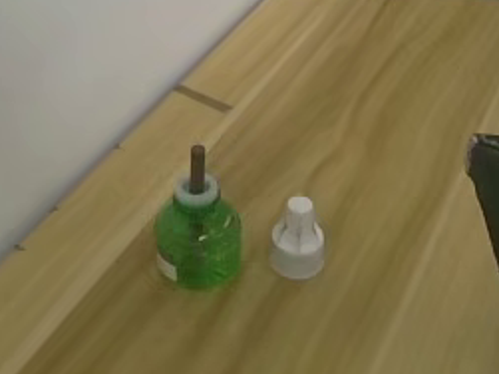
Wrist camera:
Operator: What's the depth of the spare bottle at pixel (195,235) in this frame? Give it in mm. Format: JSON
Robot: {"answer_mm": 396}
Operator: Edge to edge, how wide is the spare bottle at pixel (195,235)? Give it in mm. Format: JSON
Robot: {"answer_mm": 43}
